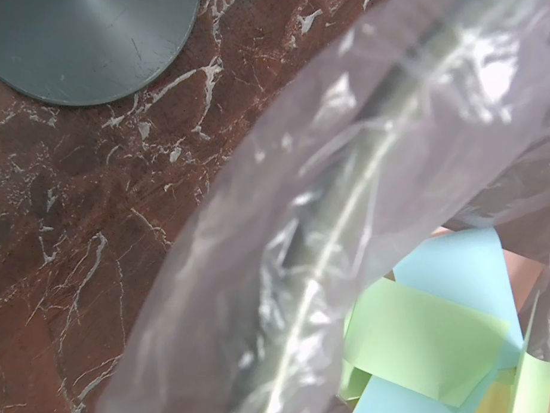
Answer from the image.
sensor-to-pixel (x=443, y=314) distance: 227 mm
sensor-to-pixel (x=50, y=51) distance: 314 mm
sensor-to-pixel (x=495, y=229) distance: 225 mm
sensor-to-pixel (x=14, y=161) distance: 304 mm
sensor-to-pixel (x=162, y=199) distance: 321 mm
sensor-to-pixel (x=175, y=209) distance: 322 mm
